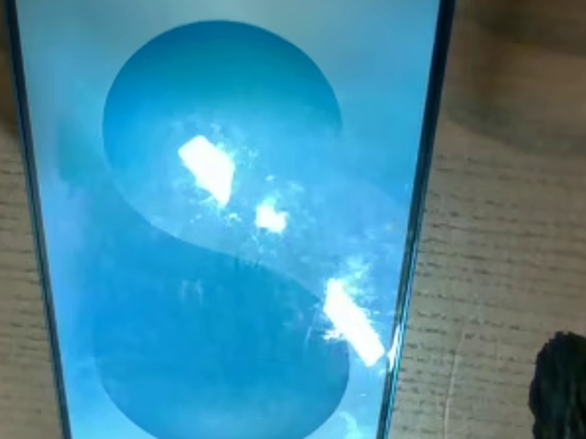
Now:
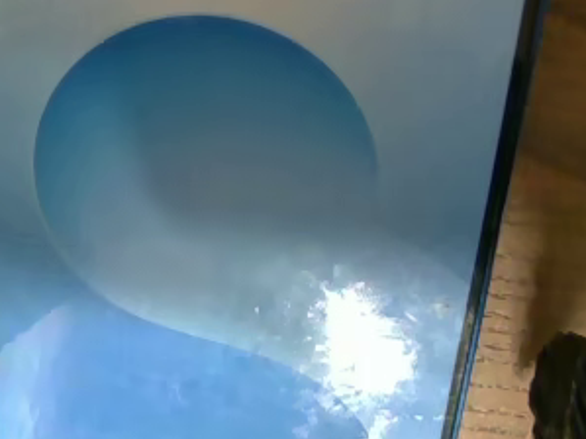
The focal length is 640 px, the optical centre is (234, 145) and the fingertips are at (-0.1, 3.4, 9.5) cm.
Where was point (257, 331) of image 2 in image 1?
[258, 246]
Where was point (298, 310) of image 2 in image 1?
[289, 231]
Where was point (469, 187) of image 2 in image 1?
[405, 140]
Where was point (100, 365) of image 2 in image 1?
[143, 271]
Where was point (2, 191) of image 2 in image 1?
[81, 143]
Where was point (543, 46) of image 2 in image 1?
[458, 43]
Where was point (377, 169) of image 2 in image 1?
[342, 128]
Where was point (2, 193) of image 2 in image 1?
[80, 144]
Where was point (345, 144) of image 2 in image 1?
[320, 110]
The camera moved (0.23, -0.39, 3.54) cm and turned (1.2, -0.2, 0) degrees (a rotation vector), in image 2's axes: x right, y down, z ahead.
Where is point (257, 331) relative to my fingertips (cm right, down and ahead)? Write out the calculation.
Match in image 1: (258, 246)
Lens distortion: small
Corrected for the turn = (258, 246) rotated by (-1.2, 0.2, 0) degrees = (260, 260)
Parallax in y = 260 - 331 = -71 px
Pixels from centre = 260 - 145 = 115 px
Depth = (focal length · move down - pixels from centre · move ahead) / parallax = (640 · (-0.39) - 115 · 3.54) / (-71) = (-249.6 - 407.1) / (-71) = -656.7 / (-71) = 9.2 cm
Right of the camera = (x - centre x) · depth / focal length = (257 - 234) · 9.2 / 640 = 0.3 cm
Down from the camera = (y - centre y) · depth / focal length = (331 - 145) · 9.2 / 640 = 2.7 cm
From the fingertips = (right, down, depth) - fingertips = (0.3, 2.7, 9.2) - (-0.1, 3.4, 9.5) = (0.4, -0.7, -0.3) cm
Between the fingers? yes
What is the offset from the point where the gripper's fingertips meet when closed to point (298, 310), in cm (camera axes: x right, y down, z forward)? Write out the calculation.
Match in image 1: (289, 231)
Lens distortion: small
Corrected for the turn = (289, 231) rotated by (-1.2, 0.2, 0) degrees = (291, 245)
Parallax in y = 245 - 310 = -65 px
Pixels from centre = 245 - 145 = 100 px
Depth = (focal length · move down - pixels from centre · move ahead) / parallax = (640 · (-0.39) - 100 · 3.54) / (-65) = (-249.6 - 354) / (-65) = -603.6 / (-65) = 9.3 cm
Right of the camera = (x - centre x) · depth / focal length = (298 - 234) · 9.3 / 640 = 0.9 cm
Down from the camera = (y - centre y) · depth / focal length = (310 - 145) · 9.3 / 640 = 2.4 cm
From the fingertips = (right, down, depth) - fingertips = (0.9, 2.4, 9.3) - (-0.1, 3.4, 9.5) = (1.0, -1.0, -0.2) cm
Between the fingers? yes
